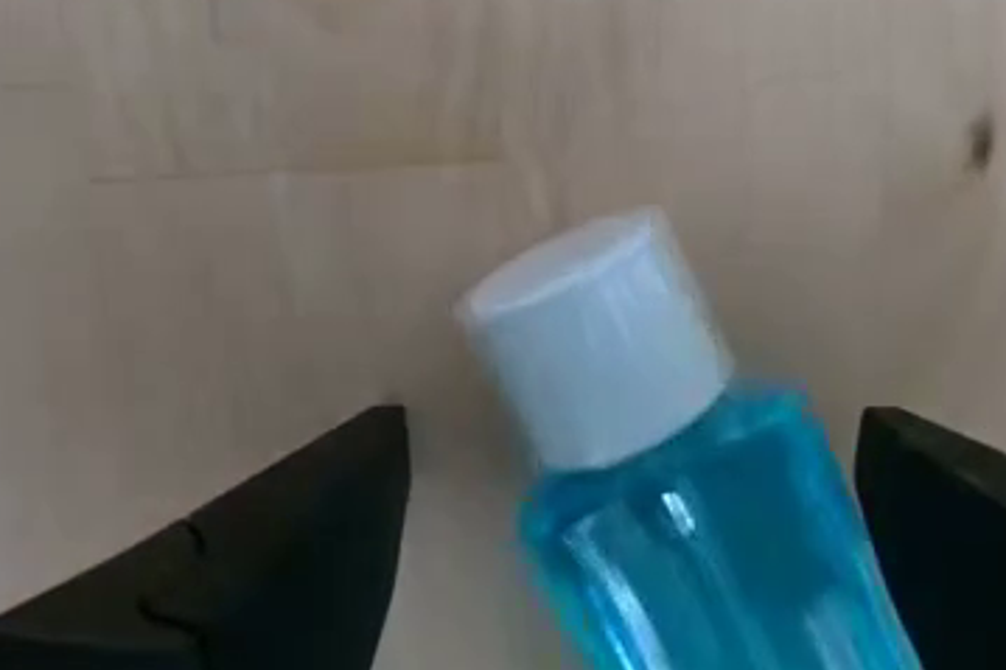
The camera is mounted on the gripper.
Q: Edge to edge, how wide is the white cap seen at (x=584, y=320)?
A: 24 mm
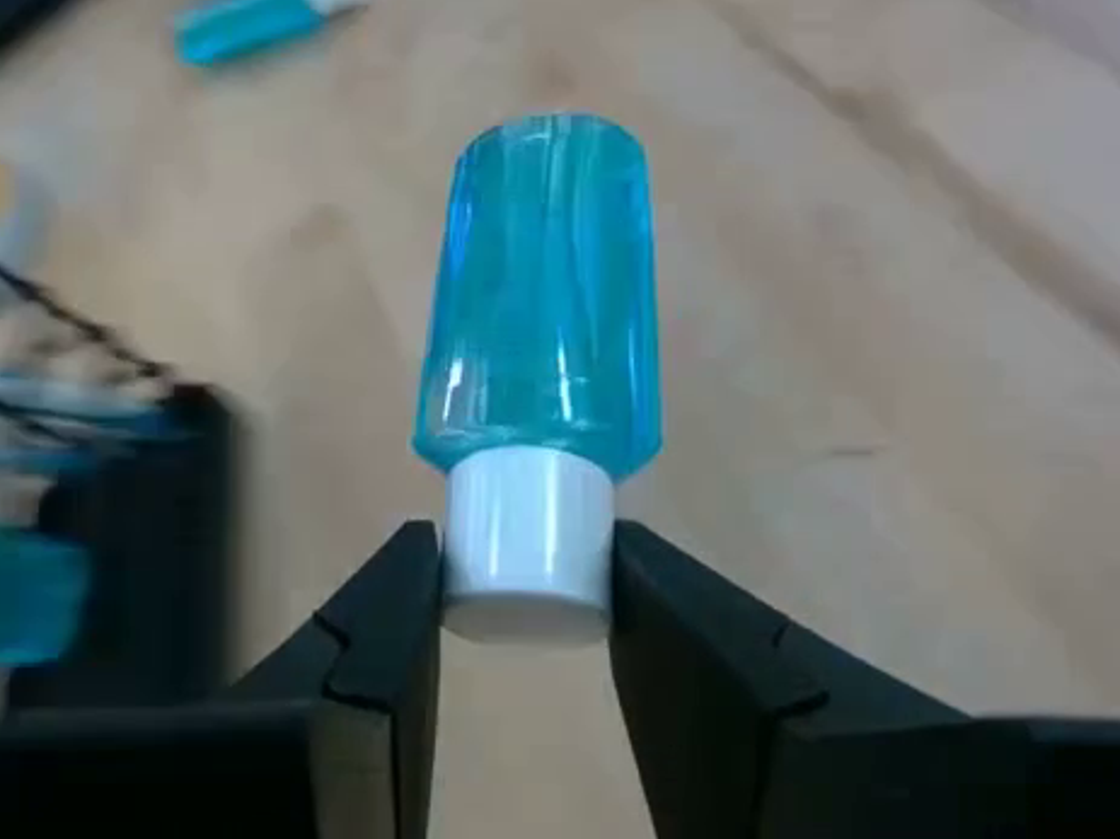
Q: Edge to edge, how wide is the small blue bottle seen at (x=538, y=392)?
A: 34 mm
